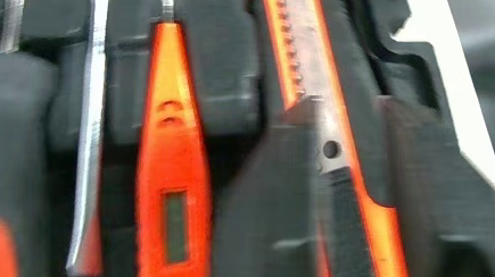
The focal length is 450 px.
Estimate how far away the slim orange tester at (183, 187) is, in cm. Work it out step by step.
Actual size ≈ 1.8 cm
Edges: (137, 187), (209, 187)
Size in the image = 209 - 137 = 72 px
Distance from the camera = focal length * actual size / size in the image = 450 * 1.8 / 72 = 11.2 cm
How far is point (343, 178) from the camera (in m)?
0.108
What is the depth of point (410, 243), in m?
0.075
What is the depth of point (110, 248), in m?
0.112
